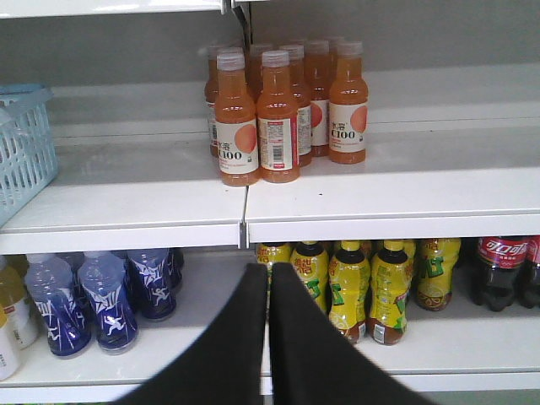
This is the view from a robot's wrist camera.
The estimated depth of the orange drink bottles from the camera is 61.4 cm.
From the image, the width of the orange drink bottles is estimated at 5.9 cm.
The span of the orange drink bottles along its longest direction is 19.7 cm.
